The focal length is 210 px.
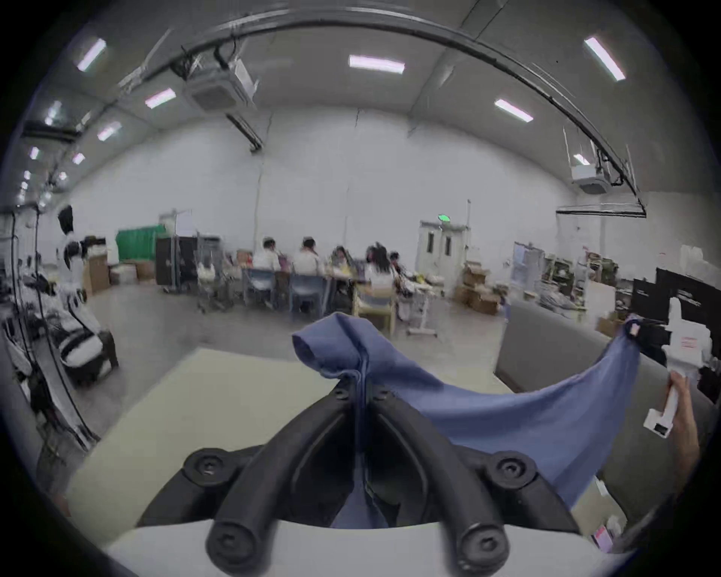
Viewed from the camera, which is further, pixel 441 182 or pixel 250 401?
pixel 441 182

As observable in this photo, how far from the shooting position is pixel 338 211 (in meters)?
5.589

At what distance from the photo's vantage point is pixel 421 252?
6099mm

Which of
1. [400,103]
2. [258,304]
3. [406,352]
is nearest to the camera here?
[406,352]

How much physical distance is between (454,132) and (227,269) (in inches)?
291.91

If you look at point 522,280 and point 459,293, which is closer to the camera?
point 522,280

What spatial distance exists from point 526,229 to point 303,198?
7.687 metres

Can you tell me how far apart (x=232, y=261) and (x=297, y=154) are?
366.5cm

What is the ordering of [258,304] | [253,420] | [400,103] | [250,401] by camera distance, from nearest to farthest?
[253,420] → [250,401] → [258,304] → [400,103]

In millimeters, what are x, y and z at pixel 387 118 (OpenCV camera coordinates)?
(792, -5148, 5070)

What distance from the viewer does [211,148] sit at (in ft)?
15.556

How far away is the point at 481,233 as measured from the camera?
6017 mm

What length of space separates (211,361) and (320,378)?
697mm

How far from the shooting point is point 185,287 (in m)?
4.369

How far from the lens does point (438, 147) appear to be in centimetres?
535.6

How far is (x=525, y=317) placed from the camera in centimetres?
101.4

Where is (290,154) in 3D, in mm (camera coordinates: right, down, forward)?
(-2026, -3878, 5108)

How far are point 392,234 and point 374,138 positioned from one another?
2954 mm

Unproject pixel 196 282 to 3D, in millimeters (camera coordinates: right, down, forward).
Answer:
(-4371, -189, 4584)

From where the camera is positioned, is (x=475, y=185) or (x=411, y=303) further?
(x=475, y=185)

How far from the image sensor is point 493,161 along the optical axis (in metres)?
5.506

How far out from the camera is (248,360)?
1165mm

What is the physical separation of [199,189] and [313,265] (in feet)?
18.540
